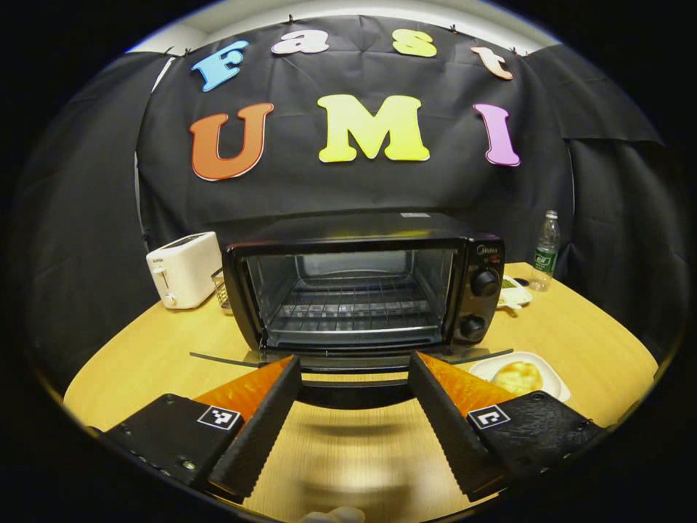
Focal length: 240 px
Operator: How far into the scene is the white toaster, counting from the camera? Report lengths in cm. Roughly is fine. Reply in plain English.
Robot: Looks like 42 cm.
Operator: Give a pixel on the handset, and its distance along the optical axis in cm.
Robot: The camera can't see the handset from here.
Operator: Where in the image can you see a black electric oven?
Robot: (x=361, y=240)
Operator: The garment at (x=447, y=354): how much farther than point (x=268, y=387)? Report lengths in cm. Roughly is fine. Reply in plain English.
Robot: I can't see the garment here.
